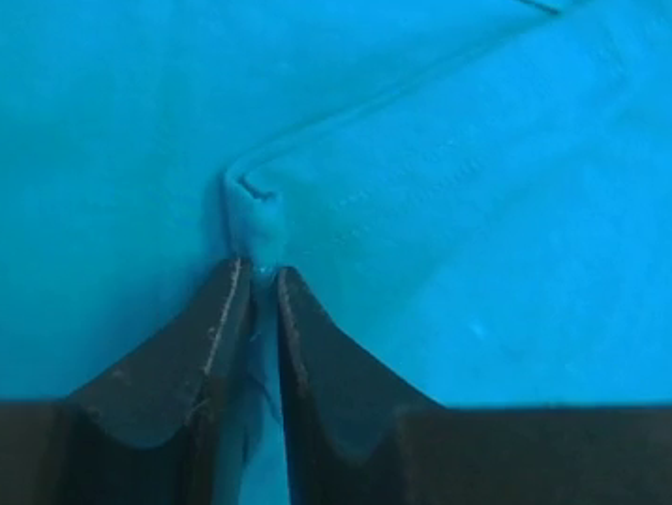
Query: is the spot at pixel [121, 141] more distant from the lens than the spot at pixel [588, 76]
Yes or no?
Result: No
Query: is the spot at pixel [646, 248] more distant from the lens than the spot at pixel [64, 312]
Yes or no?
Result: Yes
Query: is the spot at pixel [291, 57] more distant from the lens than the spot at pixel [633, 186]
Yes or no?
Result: No
